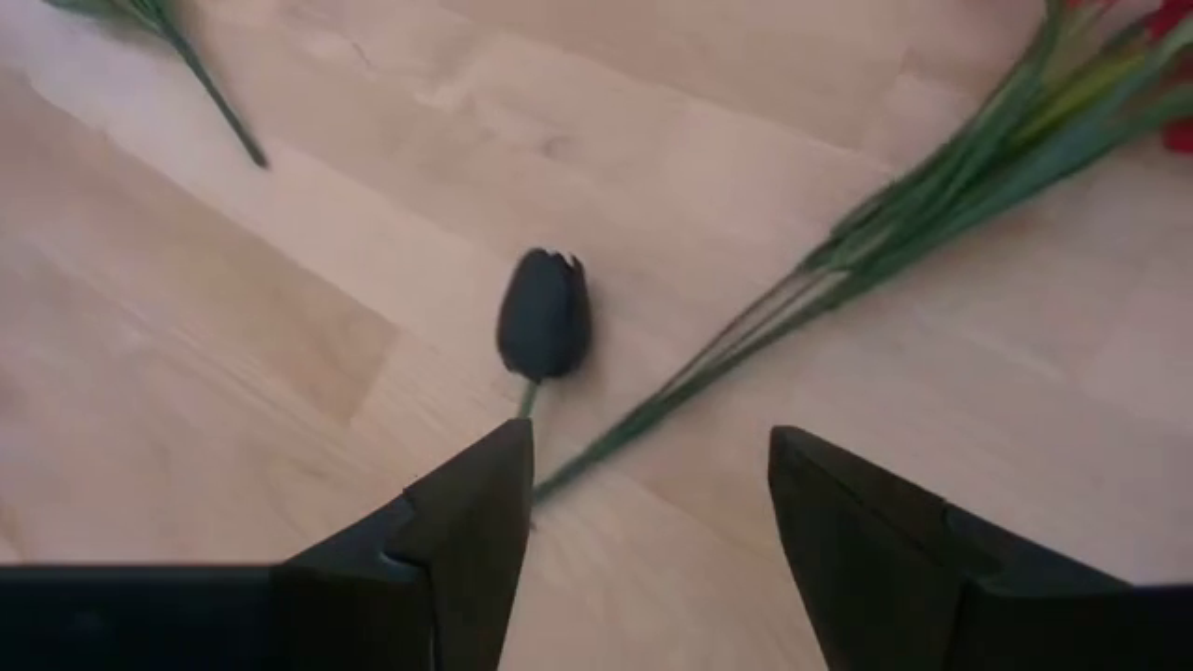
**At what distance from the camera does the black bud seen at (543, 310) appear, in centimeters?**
Roughly 20.7 cm from the viewpoint.

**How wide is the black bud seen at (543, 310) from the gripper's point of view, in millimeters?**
31 mm wide.

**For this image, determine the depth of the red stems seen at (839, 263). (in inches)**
Approximately 7.9 in.

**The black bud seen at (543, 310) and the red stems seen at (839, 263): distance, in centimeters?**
Around 10.1 cm.

